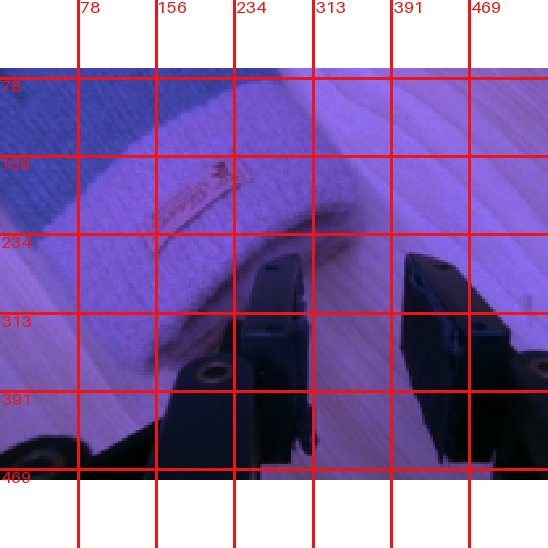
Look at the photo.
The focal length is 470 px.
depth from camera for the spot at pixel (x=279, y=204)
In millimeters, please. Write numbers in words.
one hundred twenty-eight millimetres
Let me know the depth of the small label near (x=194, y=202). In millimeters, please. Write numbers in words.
one hundred twenty-nine millimetres
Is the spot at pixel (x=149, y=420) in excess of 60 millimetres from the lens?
yes
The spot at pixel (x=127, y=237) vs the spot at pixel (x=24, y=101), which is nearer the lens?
the spot at pixel (x=127, y=237)
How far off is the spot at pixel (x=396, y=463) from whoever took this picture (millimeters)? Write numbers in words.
one hundred forty-two millimetres
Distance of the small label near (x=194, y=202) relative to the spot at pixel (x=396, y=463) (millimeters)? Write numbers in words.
ninety-eight millimetres
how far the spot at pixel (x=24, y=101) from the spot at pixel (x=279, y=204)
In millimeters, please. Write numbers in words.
one hundred millimetres
